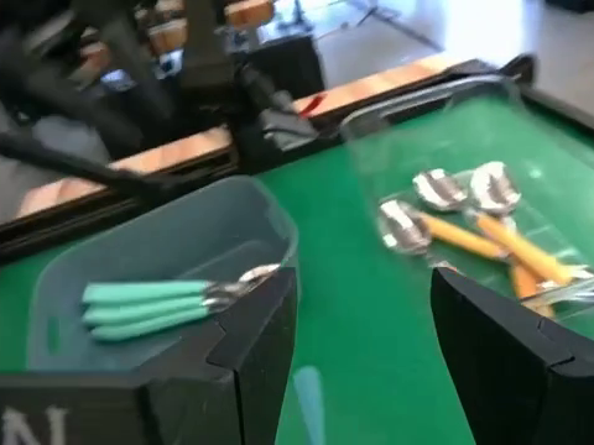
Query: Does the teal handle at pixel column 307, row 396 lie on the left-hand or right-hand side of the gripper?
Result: Left for the teal handle at pixel column 307, row 396.
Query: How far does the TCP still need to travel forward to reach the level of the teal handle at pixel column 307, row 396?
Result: About 5.4 inches along the axis.
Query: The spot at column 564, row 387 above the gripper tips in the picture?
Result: No.
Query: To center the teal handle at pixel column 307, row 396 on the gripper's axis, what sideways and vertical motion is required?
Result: It's 1.2 inches left and 6.7 inches down.
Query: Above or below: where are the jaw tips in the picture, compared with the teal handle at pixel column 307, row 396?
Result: The jaw tips appear above the teal handle at pixel column 307, row 396 in the picture.
